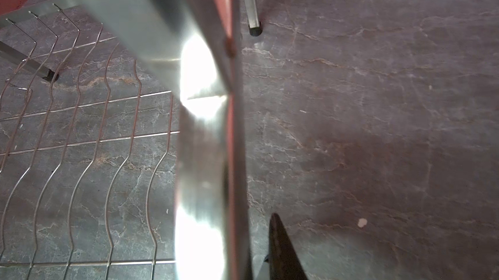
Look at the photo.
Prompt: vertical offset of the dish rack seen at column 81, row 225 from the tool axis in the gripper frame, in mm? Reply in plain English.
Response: You'd move 98 mm down.

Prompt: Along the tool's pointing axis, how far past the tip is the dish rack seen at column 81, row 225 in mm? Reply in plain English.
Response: Something like 74 mm.

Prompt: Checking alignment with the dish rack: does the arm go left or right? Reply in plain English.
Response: Left!

